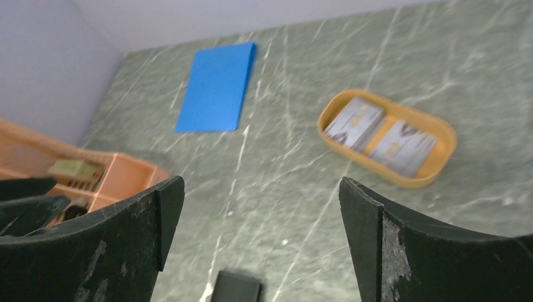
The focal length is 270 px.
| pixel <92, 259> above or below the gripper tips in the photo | below |
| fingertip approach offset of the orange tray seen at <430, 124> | 199 mm |
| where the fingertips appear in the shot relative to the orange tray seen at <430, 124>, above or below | below |
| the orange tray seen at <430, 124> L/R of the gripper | right |
